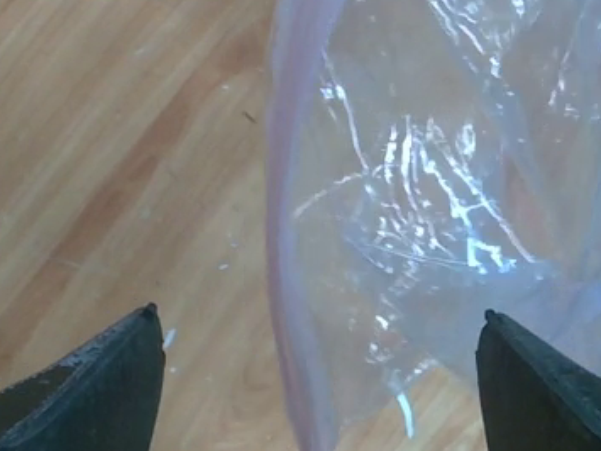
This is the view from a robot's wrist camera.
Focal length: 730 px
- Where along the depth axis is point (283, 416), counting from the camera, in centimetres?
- Depth: 31.7 cm.
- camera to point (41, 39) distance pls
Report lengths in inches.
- 12.8 in from the camera.
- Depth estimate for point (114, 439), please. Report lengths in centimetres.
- It's 11.2 cm away.
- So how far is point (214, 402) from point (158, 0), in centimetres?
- About 18.2 cm, straight-line.
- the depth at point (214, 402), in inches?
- About 12.3 in from the camera.
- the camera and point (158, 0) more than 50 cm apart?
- no
